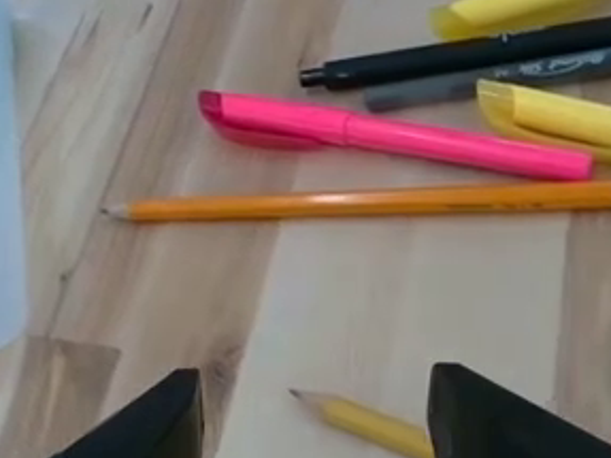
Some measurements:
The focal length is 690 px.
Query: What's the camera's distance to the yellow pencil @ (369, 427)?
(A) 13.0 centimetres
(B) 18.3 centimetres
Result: (B)
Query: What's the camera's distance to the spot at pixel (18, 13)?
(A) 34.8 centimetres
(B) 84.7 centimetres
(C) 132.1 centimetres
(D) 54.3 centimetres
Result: (A)
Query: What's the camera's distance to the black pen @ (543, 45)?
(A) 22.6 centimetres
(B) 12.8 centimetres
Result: (A)
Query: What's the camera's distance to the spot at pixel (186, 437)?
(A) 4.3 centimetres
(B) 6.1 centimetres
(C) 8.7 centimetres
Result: (C)
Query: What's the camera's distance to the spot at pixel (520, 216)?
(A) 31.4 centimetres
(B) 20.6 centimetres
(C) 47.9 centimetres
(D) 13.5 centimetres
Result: (B)
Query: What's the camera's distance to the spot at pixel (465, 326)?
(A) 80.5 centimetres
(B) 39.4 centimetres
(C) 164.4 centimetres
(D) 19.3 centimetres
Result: (D)
